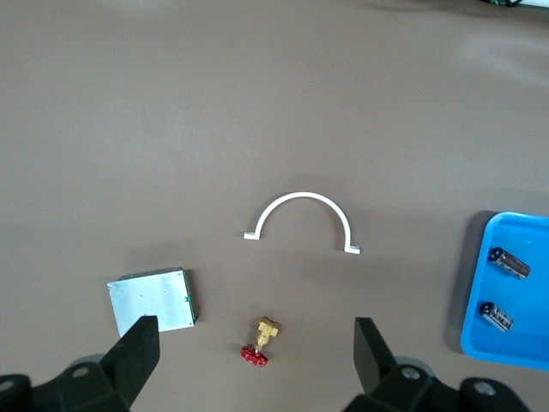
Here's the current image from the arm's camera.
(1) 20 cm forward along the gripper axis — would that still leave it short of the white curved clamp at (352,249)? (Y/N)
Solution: Y
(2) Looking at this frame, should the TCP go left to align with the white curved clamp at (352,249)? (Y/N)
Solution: N
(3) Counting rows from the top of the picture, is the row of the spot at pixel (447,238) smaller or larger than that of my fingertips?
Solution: smaller
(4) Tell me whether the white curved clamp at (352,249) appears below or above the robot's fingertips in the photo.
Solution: above
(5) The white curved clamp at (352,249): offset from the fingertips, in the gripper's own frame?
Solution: right by 13.7 cm, down by 4.0 cm and forward by 39.8 cm
